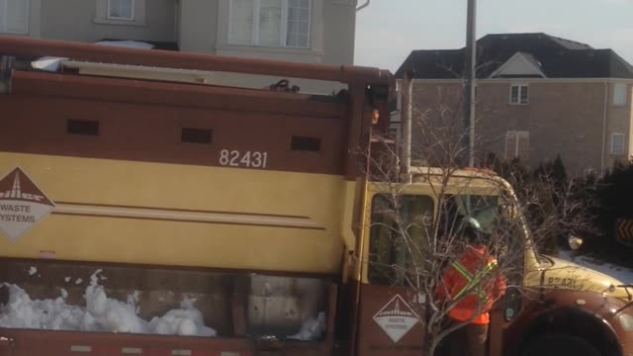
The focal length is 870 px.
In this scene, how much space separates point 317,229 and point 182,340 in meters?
1.27

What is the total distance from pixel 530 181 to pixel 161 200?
4.30 metres

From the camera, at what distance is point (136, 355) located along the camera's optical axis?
616cm

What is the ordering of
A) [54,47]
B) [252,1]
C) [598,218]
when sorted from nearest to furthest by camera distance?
[54,47]
[252,1]
[598,218]

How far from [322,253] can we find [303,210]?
0.36 meters

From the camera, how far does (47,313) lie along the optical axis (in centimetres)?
630

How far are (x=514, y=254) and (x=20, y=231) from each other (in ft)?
11.5

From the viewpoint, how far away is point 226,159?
6426 mm

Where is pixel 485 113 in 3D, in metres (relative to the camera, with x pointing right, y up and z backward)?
(1.77, 0.68, -9.16)

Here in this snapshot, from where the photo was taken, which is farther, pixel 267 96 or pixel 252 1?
pixel 252 1

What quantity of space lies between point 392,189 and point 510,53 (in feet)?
143

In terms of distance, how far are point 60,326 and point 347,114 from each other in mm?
2588

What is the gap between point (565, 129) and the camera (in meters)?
44.2

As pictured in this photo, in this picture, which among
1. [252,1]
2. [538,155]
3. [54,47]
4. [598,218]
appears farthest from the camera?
[538,155]

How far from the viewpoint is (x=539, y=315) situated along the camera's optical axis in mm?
7039

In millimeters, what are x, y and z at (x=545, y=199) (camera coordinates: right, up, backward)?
(2358, -219, -8969)

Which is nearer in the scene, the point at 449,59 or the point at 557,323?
the point at 557,323

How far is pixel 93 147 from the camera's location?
6.34 meters

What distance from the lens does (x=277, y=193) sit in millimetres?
6473

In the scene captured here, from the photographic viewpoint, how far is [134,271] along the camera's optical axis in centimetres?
643

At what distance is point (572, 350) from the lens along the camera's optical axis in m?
7.05

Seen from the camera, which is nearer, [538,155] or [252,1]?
[252,1]

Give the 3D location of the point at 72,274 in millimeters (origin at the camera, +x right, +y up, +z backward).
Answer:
(-1786, -706, -6379)
